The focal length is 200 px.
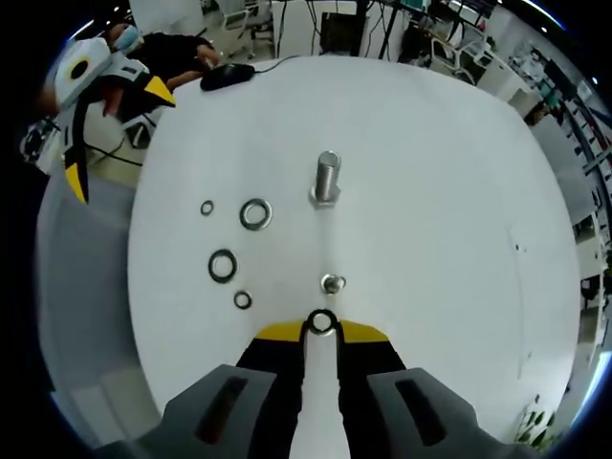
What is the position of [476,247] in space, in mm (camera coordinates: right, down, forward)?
(215, 18, 203)

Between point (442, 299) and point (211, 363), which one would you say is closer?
point (211, 363)

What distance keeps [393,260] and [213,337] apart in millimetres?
201

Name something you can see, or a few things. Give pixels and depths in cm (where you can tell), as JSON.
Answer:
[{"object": "large bolt", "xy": [327, 180], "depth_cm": 16.8}, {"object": "small bolt", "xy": [333, 282], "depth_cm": 18.8}, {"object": "small washer", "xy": [321, 321]}]

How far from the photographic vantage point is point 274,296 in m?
0.18

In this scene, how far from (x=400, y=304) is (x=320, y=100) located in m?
0.29

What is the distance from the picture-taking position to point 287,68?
11.55 inches

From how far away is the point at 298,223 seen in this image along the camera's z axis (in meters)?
0.20

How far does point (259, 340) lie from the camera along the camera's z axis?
7.6 cm

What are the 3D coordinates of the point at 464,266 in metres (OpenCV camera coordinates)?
(0.184, 0.040, 0.195)

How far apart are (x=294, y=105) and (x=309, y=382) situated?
1.143 feet

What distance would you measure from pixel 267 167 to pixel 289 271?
0.395ft

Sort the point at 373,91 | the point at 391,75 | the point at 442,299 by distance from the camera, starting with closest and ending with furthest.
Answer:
the point at 442,299, the point at 373,91, the point at 391,75

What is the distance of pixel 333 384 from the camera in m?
0.16

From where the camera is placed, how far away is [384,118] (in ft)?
0.84

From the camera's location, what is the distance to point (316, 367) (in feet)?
0.54

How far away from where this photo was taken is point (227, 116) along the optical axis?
25.1 cm

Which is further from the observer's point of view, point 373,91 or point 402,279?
point 373,91
